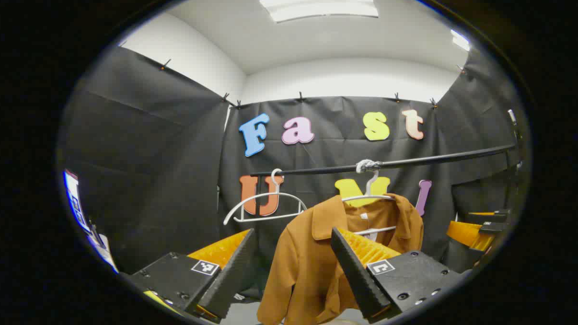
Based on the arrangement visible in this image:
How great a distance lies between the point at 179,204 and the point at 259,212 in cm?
53.9

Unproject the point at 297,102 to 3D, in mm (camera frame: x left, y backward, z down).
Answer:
(-60, -1079, -512)

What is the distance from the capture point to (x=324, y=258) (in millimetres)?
225

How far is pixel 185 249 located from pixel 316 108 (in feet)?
4.420

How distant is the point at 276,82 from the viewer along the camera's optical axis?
1.845m

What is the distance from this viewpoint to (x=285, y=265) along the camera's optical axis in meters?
0.232

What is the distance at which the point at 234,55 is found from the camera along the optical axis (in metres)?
1.855

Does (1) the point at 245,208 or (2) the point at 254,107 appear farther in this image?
(2) the point at 254,107

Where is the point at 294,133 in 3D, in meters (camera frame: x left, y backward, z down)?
(-0.039, -1.001, -0.223)

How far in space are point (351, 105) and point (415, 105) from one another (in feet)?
1.650

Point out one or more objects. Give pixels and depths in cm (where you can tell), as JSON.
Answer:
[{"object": "brown collared shirt", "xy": [305, 265], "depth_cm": 22.2}, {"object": "empty white hanger", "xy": [265, 208]}, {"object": "black rail", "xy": [421, 160], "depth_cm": 21.4}]

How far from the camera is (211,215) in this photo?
844 mm

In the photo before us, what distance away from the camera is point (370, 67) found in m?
1.249

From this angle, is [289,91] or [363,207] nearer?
[363,207]

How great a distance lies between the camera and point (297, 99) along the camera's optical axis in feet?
3.573

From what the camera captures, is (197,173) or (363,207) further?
(197,173)

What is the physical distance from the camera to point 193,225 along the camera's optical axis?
0.714 metres

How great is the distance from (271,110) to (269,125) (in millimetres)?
151
